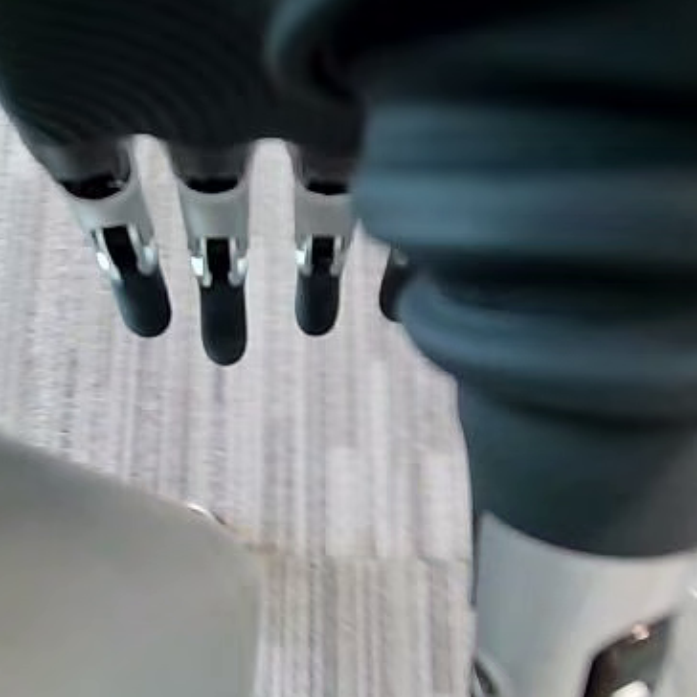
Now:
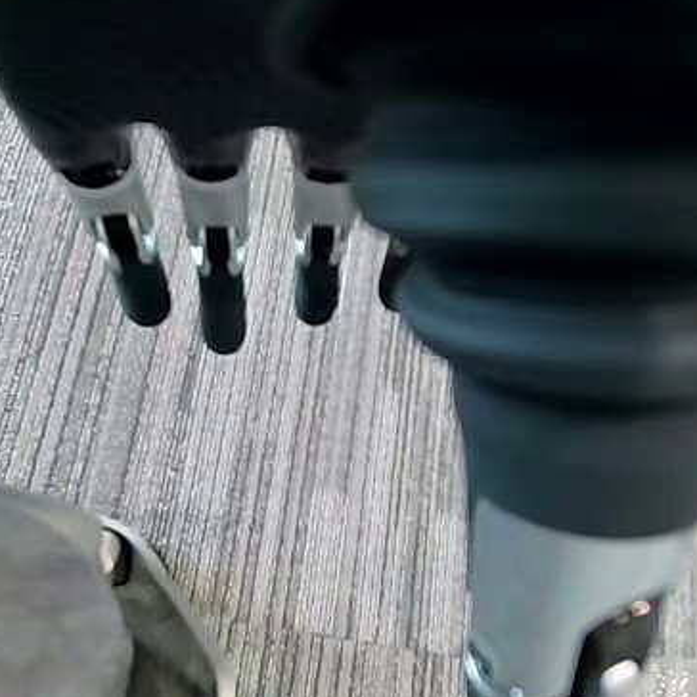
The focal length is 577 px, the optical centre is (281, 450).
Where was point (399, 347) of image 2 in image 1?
[383, 325]
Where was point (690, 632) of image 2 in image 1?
hidden
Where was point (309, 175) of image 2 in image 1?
on the gripper
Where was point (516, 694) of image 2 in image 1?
on the gripper
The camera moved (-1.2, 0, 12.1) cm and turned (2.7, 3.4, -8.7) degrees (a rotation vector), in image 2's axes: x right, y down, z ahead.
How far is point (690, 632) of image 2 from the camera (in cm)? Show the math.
Match in image 1: hidden, so can't triangulate
Depth by eye ≈ 49.0 cm
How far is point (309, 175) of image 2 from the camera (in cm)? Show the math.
Match in image 1: it moves with the camera, so can't triangulate
Depth by eye ≈ 12.8 cm
